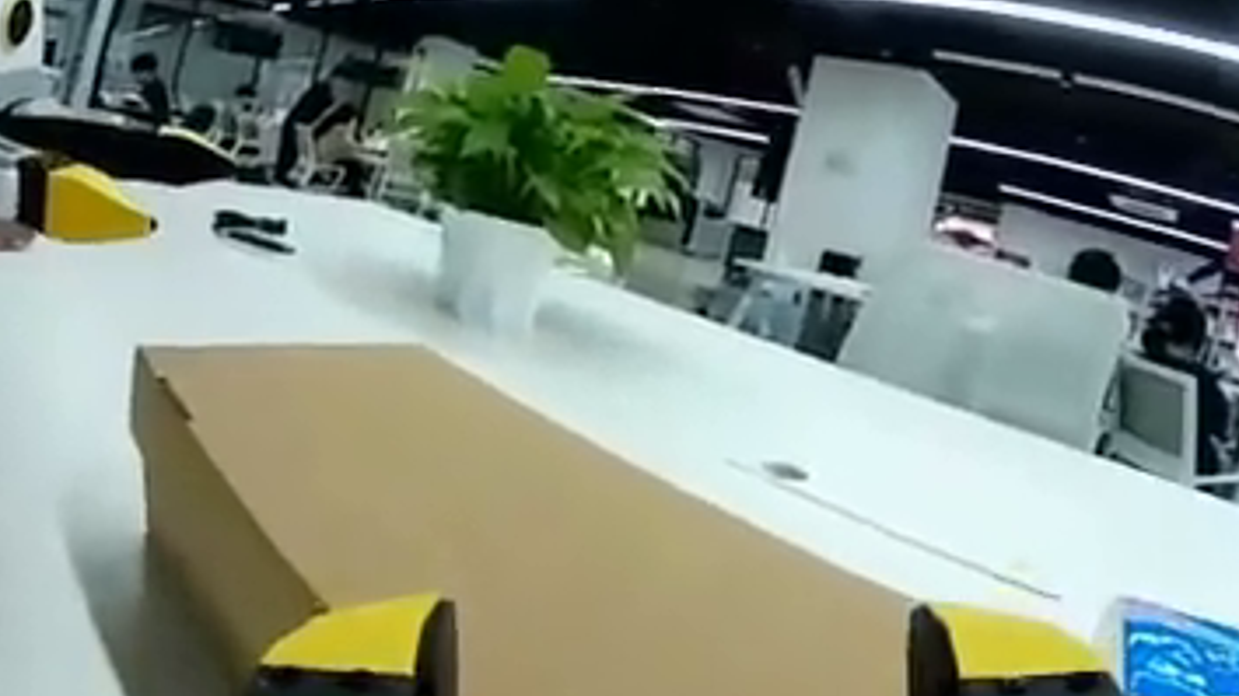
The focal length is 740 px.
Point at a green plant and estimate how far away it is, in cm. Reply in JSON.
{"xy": [516, 145], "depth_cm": 81.1}
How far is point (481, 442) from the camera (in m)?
0.265
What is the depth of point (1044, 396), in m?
1.055
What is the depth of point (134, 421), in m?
0.259
